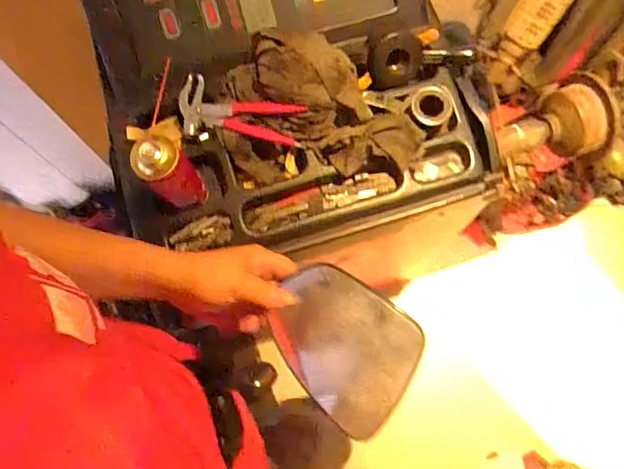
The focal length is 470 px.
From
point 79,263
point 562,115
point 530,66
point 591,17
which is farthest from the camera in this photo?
point 530,66

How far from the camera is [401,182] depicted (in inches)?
29.84

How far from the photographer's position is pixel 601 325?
5.420 feet

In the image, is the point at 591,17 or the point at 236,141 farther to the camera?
the point at 591,17

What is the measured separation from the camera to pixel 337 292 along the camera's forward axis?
45.8cm

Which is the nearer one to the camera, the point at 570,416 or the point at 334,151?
the point at 334,151

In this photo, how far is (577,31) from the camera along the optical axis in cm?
147.5

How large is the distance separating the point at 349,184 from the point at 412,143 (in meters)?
0.119

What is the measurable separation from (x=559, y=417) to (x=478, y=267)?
1.988 feet

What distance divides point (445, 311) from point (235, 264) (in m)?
1.633

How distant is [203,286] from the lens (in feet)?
1.518

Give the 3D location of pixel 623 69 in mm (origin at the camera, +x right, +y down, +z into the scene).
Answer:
(1013, -536, 1533)

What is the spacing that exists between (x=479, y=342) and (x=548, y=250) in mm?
444

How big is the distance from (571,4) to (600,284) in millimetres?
944

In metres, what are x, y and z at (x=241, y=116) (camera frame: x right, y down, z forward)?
(-0.109, -0.182, 0.726)

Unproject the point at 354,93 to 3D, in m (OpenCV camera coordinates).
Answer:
(0.065, -0.213, 0.710)

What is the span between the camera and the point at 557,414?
1.673 meters

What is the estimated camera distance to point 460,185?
0.784 m

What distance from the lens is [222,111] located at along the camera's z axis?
716mm

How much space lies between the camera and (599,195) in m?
1.619

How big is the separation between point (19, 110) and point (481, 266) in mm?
1653

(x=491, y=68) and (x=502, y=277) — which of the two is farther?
(x=502, y=277)

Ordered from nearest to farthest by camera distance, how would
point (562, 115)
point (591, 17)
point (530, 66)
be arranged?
1. point (562, 115)
2. point (591, 17)
3. point (530, 66)
